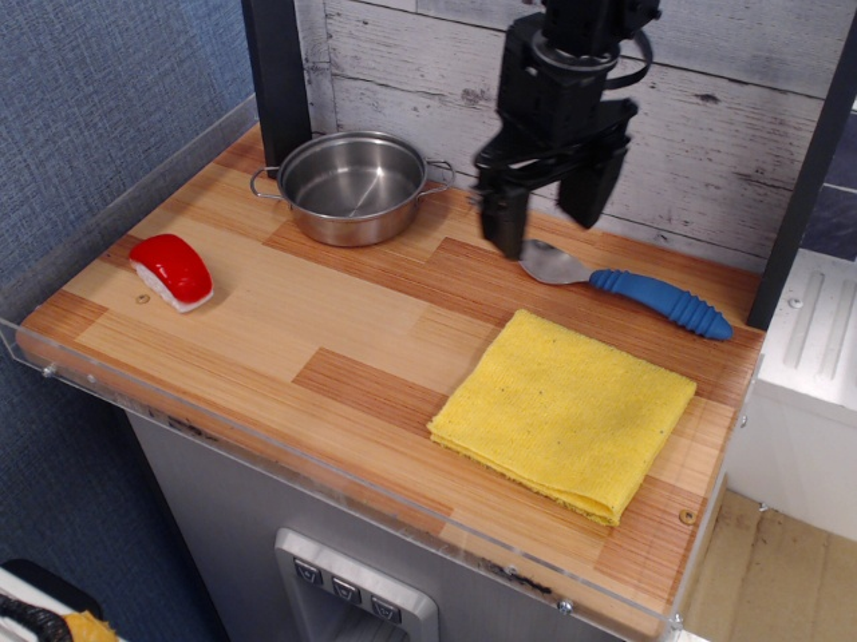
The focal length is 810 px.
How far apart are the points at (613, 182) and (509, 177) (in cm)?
7.3
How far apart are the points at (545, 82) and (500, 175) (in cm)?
4.8
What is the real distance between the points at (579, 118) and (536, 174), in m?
0.04
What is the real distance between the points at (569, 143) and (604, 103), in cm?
4.4
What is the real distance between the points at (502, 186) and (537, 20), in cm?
8.0
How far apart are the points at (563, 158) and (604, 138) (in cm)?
2.6
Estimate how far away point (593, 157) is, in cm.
42.6
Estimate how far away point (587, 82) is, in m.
0.37
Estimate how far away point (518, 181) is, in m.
0.40
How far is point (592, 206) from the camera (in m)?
0.45
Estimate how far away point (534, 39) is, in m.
0.37
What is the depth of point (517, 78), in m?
0.39
